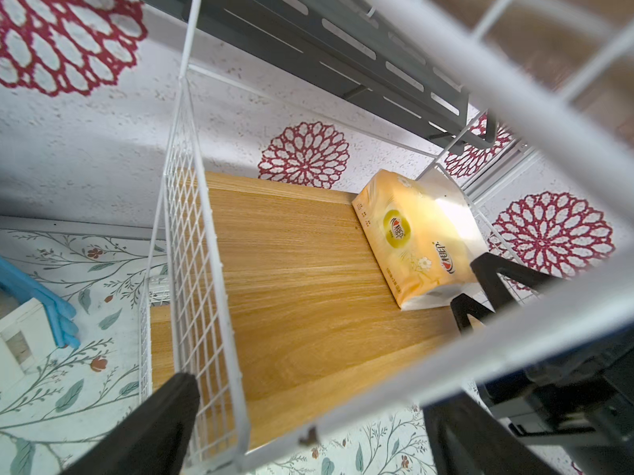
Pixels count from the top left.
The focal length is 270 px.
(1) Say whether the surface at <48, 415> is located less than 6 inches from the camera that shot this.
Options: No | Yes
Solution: No
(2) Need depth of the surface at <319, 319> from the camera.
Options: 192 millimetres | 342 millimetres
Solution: 192 millimetres
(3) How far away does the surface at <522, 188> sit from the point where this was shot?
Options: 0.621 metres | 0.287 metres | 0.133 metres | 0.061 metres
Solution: 0.621 metres
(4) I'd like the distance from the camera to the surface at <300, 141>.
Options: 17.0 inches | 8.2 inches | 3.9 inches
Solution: 17.0 inches
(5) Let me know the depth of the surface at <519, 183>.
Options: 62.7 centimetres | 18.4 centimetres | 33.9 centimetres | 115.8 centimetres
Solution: 62.7 centimetres
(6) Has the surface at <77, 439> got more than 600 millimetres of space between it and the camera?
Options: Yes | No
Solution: No
